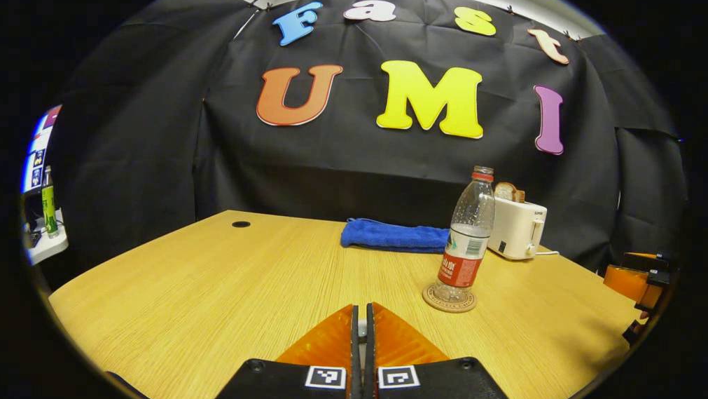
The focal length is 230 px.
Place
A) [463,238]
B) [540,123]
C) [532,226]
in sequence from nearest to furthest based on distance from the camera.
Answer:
[463,238] < [532,226] < [540,123]

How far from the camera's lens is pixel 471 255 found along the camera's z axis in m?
0.245

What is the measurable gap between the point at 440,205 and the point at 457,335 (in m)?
0.481

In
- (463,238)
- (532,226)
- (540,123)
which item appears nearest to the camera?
(463,238)

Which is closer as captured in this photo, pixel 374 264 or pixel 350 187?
pixel 374 264

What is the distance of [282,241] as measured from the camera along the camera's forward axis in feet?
1.553

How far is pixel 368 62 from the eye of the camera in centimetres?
64.0

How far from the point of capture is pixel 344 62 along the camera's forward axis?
0.662 metres

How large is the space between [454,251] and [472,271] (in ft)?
0.139

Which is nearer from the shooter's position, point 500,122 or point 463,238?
point 463,238

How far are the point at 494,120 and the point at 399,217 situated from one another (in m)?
0.473

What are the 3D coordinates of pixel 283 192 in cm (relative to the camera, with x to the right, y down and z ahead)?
(-22.7, -2.8, 69.4)

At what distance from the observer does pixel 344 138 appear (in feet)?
2.147

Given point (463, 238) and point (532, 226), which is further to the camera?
point (532, 226)

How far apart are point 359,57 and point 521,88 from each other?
1.938 feet

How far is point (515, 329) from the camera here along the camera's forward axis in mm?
184

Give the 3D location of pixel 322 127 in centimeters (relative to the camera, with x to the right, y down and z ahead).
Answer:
(-10.0, -25.5, 66.5)

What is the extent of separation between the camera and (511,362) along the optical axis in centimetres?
12.7

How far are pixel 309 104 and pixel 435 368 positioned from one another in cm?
77.7

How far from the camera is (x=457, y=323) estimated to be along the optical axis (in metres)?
0.219

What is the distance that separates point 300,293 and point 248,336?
113 mm

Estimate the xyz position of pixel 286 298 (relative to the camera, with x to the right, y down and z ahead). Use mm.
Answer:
(-93, 148, 263)

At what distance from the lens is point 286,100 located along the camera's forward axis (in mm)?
690
